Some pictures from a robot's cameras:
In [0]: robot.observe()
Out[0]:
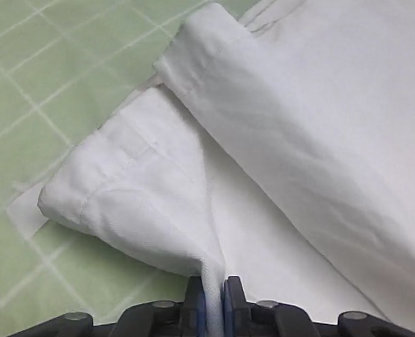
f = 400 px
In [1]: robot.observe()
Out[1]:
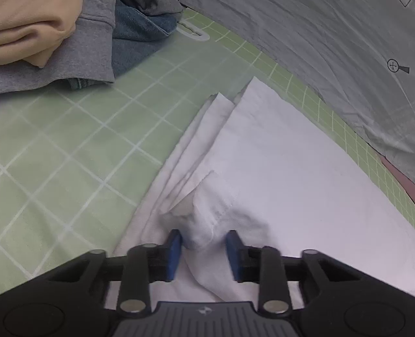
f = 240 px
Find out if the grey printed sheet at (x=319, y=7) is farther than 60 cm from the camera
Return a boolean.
false

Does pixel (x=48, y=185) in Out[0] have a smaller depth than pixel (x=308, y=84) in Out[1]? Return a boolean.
true

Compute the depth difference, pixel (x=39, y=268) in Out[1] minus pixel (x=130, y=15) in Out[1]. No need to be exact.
-12 cm

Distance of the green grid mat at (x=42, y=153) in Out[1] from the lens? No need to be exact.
17 cm

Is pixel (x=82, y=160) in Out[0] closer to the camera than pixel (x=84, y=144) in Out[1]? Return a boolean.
true

